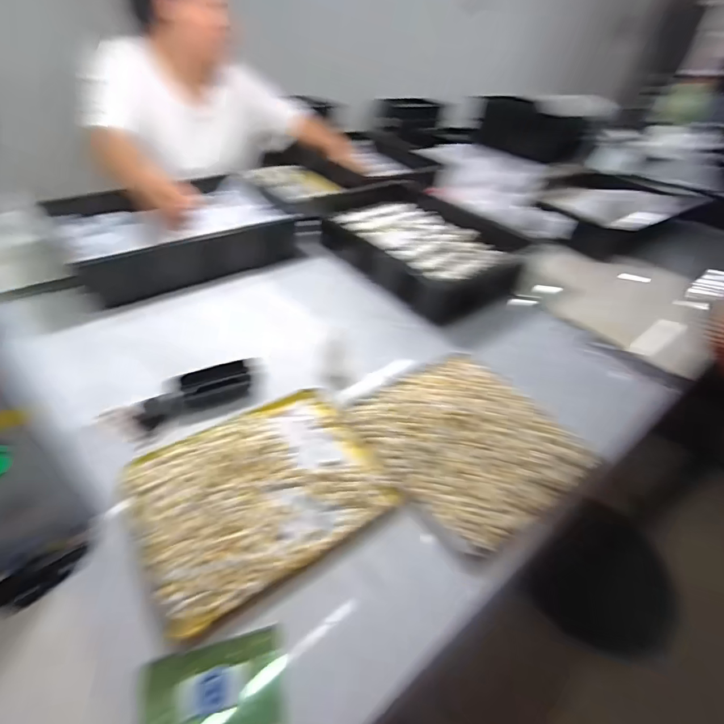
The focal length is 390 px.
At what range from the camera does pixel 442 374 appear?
0.561 metres

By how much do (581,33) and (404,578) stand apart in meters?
2.001

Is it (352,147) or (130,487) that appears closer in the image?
(130,487)

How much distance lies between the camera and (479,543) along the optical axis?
1.279 feet

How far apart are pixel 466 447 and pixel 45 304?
673 mm

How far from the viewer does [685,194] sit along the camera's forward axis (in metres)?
0.892

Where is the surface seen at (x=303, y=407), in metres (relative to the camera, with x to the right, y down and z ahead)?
(-0.077, 0.059, 0.509)

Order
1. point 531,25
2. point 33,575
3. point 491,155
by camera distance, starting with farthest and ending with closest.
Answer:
1. point 531,25
2. point 491,155
3. point 33,575

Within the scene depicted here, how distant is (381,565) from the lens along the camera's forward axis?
364 millimetres

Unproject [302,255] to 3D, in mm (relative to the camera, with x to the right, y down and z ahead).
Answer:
(-129, -232, 847)

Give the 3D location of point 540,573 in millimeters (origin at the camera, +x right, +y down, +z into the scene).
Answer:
(571, 676, 1242)

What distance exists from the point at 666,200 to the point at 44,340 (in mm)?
1265

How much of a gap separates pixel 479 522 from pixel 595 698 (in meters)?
1.015

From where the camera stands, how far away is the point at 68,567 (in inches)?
13.82

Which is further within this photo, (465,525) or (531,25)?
(531,25)

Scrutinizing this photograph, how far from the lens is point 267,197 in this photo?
900 millimetres

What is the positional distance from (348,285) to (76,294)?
0.497 m

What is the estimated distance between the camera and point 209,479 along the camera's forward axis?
0.408m

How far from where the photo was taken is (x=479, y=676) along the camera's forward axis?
109.6 centimetres

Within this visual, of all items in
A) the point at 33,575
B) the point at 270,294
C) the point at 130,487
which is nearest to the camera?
the point at 33,575

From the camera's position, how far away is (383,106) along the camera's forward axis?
2181mm

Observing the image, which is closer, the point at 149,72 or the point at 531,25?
the point at 149,72

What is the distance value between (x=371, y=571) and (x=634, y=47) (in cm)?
179.7
